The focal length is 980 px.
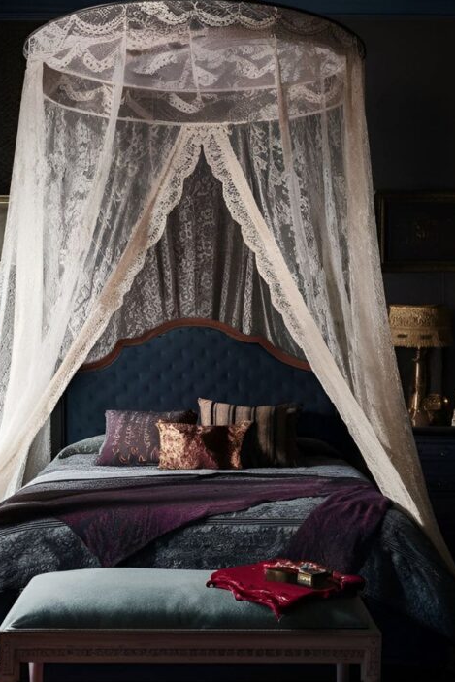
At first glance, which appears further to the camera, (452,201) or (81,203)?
(452,201)

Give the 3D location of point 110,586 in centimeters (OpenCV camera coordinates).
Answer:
(-36, 75, 302)

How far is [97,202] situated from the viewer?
12.3ft

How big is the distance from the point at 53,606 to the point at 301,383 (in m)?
2.74

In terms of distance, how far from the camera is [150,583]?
3047mm

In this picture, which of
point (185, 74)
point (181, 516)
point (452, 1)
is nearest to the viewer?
point (181, 516)

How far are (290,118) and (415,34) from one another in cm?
193

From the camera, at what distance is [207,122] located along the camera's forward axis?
14.9 ft

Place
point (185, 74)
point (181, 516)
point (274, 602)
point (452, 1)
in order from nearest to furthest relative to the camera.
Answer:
point (274, 602) < point (181, 516) < point (185, 74) < point (452, 1)

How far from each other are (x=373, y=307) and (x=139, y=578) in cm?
138

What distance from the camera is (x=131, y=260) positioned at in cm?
425

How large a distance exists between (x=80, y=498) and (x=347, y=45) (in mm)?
2021

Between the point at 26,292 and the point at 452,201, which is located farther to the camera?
the point at 452,201

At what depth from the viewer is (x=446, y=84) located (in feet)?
18.3

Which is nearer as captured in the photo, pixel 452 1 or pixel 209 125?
pixel 209 125

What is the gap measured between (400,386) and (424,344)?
4.67 feet

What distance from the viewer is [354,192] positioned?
3.84 m

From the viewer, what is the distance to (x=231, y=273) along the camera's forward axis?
5297mm

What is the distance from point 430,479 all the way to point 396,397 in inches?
54.5

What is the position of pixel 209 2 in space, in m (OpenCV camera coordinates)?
(-0.07, -1.22, 3.52)

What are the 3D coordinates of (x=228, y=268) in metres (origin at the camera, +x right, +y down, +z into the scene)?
(0.00, -0.39, 5.28)

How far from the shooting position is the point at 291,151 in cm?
377

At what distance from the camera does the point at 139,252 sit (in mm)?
4271
